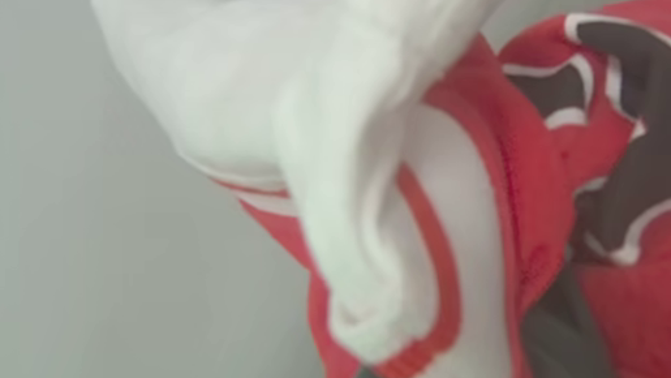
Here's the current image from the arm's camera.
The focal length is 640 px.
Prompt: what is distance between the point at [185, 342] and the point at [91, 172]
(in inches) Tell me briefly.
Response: Just about 6.3 in.

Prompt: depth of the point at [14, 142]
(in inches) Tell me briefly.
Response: About 16.8 in.

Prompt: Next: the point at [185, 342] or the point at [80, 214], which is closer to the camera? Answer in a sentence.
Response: The nearer one is the point at [80, 214].

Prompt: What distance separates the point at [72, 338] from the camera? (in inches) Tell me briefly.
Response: Depth: 19.3 in.

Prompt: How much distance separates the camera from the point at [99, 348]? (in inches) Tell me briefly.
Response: Estimated at 19.9 in.

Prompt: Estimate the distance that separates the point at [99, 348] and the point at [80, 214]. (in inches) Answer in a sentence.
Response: That's roughly 4.1 in.

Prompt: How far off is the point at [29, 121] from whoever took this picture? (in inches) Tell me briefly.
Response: Estimated at 16.8 in.

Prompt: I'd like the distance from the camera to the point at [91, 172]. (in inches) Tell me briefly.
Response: 18.0 in or so.

